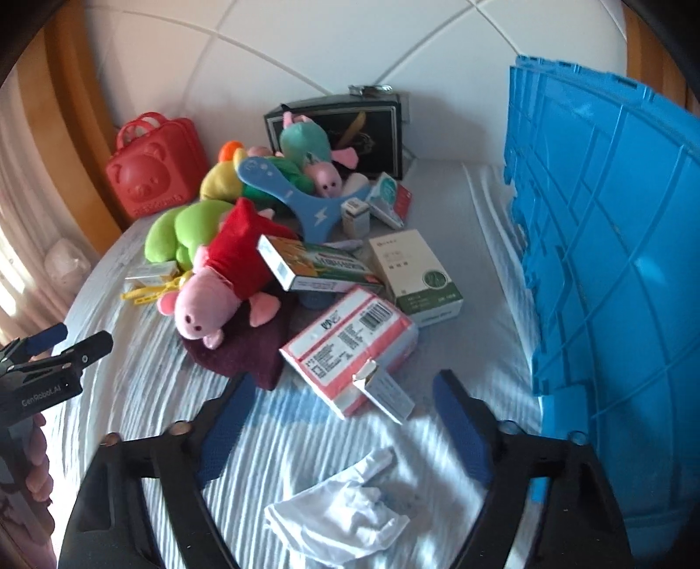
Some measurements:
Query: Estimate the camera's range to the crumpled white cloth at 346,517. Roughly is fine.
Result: Roughly 175 mm
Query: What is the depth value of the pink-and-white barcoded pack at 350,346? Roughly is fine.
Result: Roughly 252 mm
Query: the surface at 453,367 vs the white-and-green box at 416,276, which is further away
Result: The white-and-green box at 416,276
